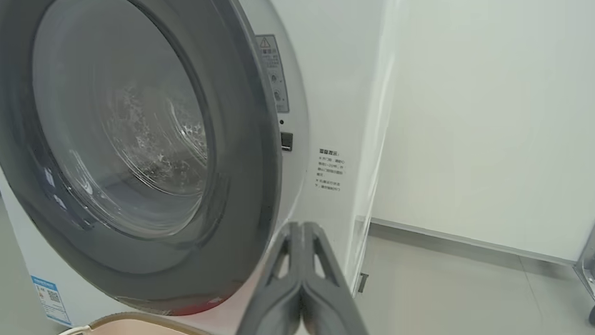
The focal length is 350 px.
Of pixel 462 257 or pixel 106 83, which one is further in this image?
pixel 462 257

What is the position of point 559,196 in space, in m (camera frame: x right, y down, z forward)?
(0.624, 0.070, 0.844)

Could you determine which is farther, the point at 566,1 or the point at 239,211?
the point at 566,1

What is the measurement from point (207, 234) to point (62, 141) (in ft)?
0.86

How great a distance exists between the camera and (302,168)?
376 millimetres

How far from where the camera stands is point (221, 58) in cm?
30.4

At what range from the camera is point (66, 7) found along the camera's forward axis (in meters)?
0.39

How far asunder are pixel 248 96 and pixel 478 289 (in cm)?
82.9

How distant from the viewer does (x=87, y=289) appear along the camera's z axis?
0.54 meters

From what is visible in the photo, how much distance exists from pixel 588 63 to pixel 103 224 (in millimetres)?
944

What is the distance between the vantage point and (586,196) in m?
0.83

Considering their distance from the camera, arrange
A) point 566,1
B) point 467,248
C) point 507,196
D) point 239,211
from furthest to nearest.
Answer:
point 467,248 → point 507,196 → point 566,1 → point 239,211

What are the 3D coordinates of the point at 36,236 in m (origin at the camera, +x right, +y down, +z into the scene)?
(-0.418, 0.110, 0.535)

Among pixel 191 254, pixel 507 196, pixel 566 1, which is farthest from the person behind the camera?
pixel 507 196

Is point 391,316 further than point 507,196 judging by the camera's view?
No

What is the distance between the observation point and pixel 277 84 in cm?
36.1

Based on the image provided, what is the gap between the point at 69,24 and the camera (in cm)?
40.6

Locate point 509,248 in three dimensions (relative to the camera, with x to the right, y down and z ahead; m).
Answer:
(0.561, 0.214, 0.928)

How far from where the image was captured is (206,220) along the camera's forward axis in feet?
1.26

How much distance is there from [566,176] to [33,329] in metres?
1.19

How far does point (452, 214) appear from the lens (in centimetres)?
94.4

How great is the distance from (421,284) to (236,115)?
2.407 feet

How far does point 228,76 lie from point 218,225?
157 millimetres
